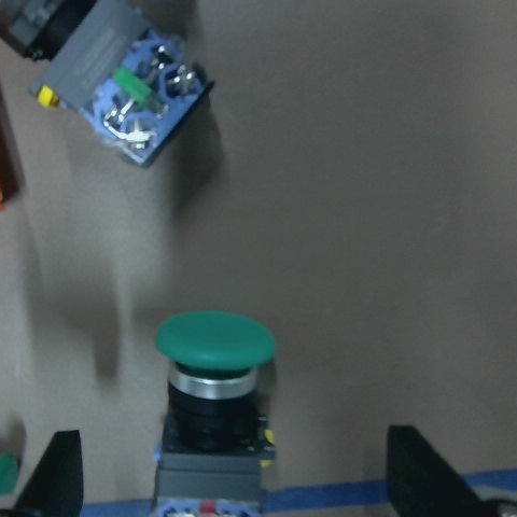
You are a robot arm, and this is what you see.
In the end effector's frame, where vertically is the green button at pixel x=208, y=339 compared with the gripper's line of pointing? Answer in a sentence.
In the wrist camera image, the vertical offset of the green button at pixel x=208, y=339 from the gripper's pointing line is 1.3 in up.
Measure the sideways offset of the green button at pixel x=208, y=339 from the jaws. Answer in a sentence.
The horizontal offset in the image from the tool tip to the green button at pixel x=208, y=339 is 0.3 in to the left.
